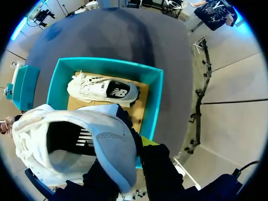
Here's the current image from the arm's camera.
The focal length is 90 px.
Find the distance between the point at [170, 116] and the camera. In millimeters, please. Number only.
371
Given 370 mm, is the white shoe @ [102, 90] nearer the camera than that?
Yes
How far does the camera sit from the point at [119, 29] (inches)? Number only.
14.8
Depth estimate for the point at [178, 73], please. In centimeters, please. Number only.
38.5
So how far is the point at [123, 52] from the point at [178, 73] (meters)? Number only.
0.289
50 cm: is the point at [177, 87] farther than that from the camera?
No
